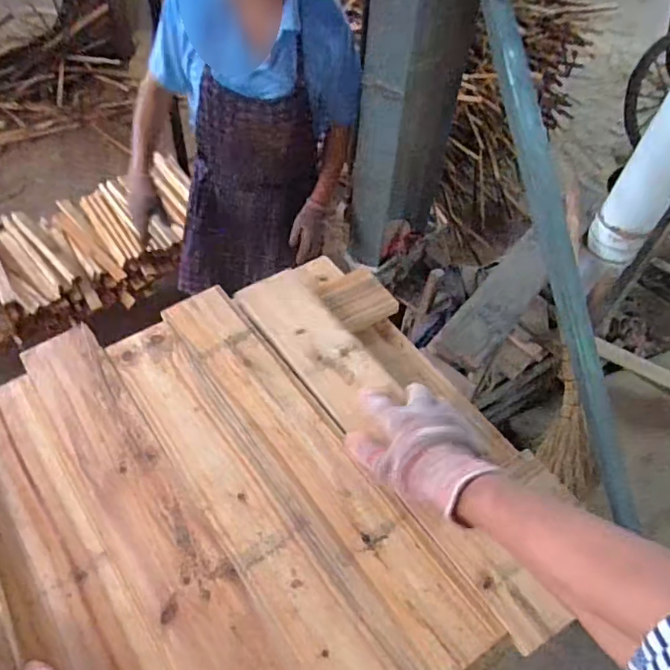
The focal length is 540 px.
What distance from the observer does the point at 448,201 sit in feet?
9.234

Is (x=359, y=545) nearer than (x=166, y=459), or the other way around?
(x=359, y=545)

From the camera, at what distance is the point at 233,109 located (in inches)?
55.51

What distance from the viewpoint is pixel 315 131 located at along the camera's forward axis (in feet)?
4.883

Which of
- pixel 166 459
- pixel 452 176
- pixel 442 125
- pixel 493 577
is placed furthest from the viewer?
pixel 452 176

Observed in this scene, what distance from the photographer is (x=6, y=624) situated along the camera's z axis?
1.460ft

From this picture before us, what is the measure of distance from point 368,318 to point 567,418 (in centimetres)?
130.6

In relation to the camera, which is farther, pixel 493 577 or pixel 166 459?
pixel 166 459

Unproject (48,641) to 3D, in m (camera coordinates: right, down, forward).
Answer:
(-0.244, 0.260, 0.440)

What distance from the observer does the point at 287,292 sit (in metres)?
0.719

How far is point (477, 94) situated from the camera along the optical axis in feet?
8.075

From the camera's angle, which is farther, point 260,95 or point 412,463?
point 260,95

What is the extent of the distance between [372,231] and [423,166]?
0.809 ft

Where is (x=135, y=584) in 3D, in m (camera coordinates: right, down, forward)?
(-0.180, 0.226, 0.473)

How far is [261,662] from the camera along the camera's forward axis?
435 mm

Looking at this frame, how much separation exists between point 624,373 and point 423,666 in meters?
2.275

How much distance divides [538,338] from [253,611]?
160.7 cm

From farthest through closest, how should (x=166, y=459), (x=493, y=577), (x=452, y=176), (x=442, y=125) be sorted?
(x=452, y=176) → (x=442, y=125) → (x=166, y=459) → (x=493, y=577)

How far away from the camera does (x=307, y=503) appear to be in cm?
52.4

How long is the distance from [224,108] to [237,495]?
1159 mm

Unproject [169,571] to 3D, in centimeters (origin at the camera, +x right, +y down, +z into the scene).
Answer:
(-15.2, 21.7, 48.2)

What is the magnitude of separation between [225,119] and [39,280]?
1.204 meters

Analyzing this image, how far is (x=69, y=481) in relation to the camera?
0.539 metres
